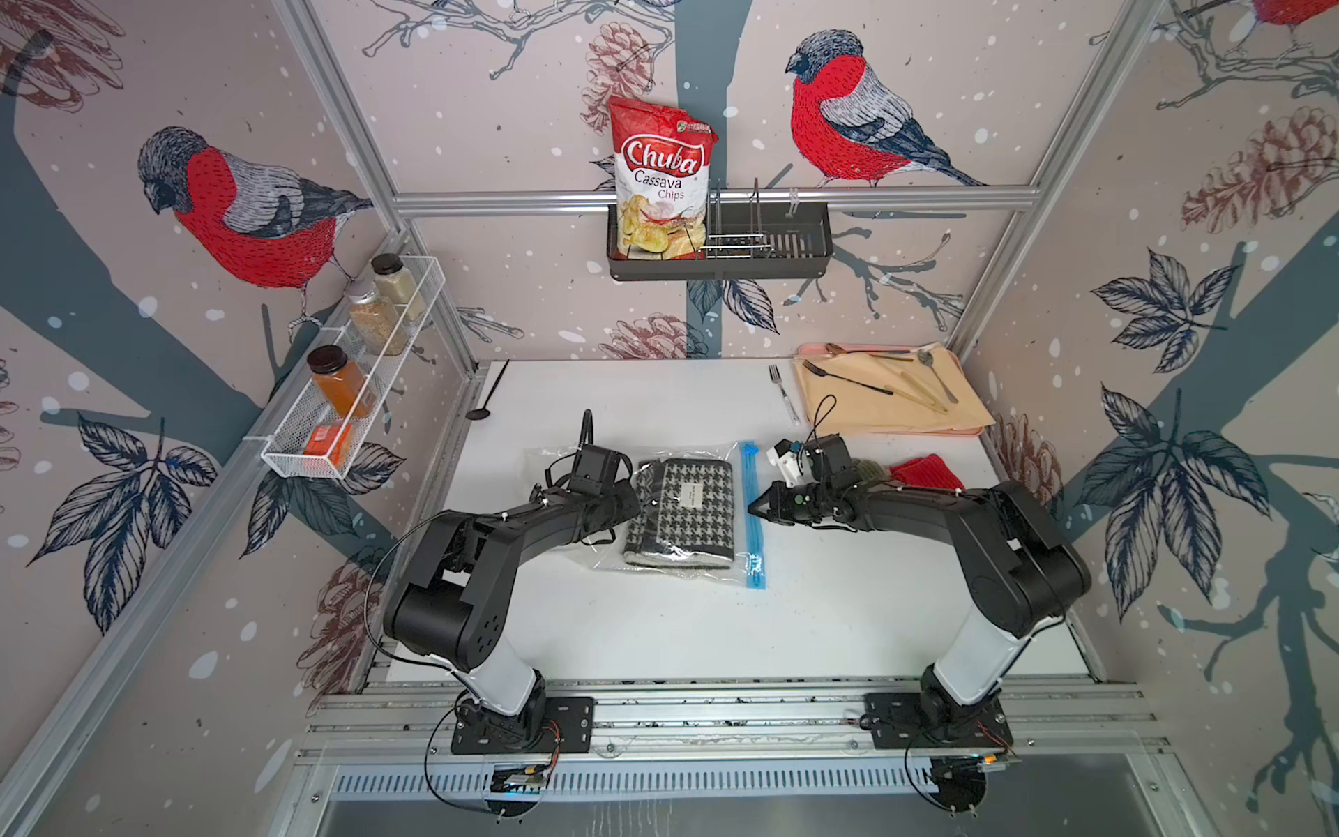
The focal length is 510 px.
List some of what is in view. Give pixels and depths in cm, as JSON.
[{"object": "yellow spice jar black lid", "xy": [392, 280], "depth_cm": 81.9}, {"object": "pink tray under placemat", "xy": [803, 353], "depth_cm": 125.4}, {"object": "red Chuba cassava chips bag", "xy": [660, 154], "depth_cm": 79.7}, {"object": "tan spice jar", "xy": [377, 320], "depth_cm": 76.1}, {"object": "orange spice jar black lid", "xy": [342, 386], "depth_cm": 68.0}, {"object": "copper spoon on placemat", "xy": [833, 349], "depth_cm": 124.1}]
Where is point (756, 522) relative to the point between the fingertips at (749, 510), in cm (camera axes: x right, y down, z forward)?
1.1, 1.9, -1.3
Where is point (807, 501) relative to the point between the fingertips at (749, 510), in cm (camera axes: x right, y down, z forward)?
8.0, -3.7, -11.2
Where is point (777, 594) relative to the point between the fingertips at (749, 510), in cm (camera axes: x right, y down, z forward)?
4.1, 13.1, -6.6
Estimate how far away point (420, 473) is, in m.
1.099
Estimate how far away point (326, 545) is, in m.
0.800
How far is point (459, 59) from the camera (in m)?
0.793
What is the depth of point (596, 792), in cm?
70.4
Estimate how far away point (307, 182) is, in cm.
77.1
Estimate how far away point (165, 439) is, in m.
0.565
